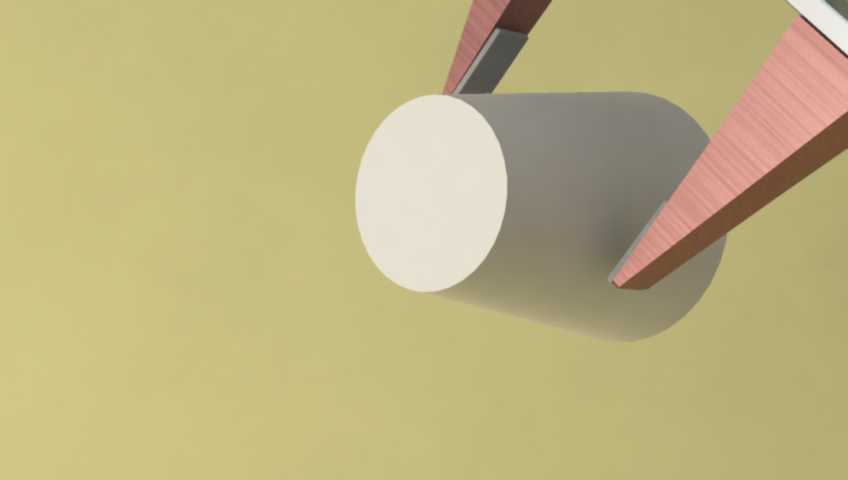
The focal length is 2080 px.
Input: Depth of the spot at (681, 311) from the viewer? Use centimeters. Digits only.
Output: 55
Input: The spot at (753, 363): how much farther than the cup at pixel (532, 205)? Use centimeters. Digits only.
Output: 20
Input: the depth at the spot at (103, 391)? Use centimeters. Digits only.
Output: 70
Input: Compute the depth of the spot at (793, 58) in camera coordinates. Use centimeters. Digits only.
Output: 47
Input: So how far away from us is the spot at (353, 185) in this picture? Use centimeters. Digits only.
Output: 73
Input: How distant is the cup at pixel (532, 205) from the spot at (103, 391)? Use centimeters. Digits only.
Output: 25
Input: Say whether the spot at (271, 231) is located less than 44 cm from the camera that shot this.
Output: No.
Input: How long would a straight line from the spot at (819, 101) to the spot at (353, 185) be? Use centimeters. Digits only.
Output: 29
